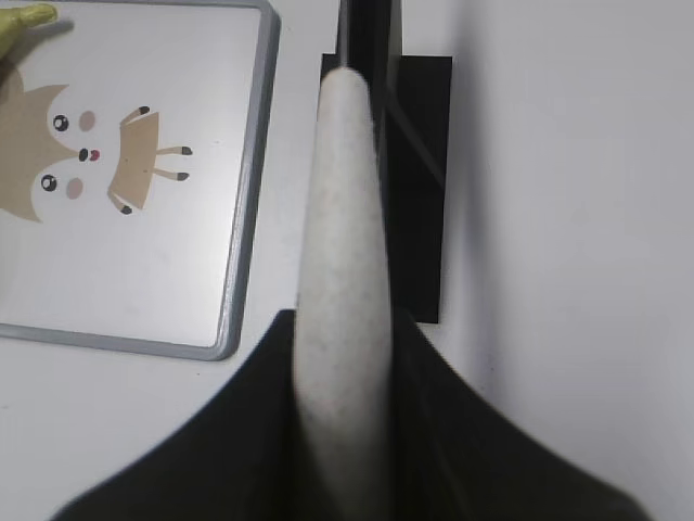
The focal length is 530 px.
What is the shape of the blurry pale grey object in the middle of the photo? Long and narrow, with a rounded end
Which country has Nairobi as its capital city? Nairobi is the capital of Kenya.
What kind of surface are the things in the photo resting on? A plain white surface
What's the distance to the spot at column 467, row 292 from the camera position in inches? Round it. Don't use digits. Twelve inches
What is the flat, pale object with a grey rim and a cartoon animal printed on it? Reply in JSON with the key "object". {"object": "tray"}
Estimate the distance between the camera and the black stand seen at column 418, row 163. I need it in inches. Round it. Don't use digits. Ten inches
